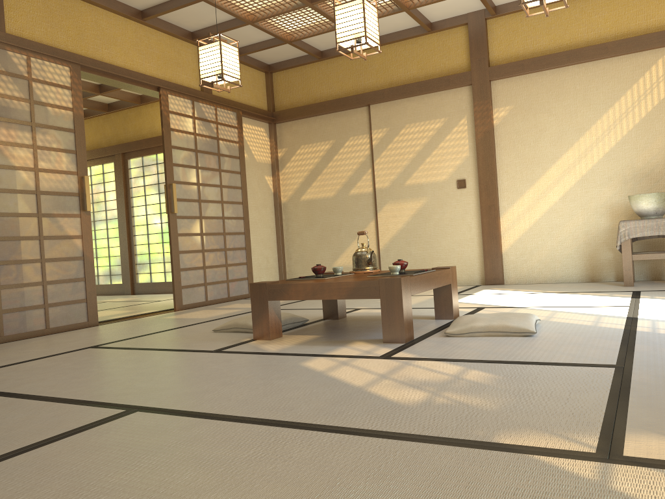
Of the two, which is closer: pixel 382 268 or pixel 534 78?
pixel 534 78

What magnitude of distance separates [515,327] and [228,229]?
4235mm

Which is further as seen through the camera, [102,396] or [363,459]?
[102,396]

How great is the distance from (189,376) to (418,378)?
3.42 feet

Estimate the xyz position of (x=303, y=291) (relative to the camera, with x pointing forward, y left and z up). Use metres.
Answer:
(3.35, 0.17, -0.24)

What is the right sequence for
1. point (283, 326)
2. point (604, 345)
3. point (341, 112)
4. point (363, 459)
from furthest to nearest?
1. point (341, 112)
2. point (283, 326)
3. point (604, 345)
4. point (363, 459)

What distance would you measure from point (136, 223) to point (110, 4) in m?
4.23

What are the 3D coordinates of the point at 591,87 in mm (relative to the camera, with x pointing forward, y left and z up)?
(5816, -2620, 1636)

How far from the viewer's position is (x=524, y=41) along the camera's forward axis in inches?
241

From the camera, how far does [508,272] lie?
20.6 feet

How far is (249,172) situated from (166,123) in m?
1.54

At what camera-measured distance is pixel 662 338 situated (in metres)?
2.71

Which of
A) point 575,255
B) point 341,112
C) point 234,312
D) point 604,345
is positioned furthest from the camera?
point 341,112

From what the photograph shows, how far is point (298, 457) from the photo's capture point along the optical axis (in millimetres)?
1501

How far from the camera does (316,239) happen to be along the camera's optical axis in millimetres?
7465

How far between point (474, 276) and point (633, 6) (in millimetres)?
3105

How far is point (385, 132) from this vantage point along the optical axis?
22.7 feet

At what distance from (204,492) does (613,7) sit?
20.0 feet

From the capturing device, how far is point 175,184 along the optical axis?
5.83 meters

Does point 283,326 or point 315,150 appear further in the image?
point 315,150

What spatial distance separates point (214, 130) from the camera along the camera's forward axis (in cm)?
651

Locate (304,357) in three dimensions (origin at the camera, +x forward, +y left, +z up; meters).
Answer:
(2.86, 0.14, -0.54)

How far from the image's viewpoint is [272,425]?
5.85ft
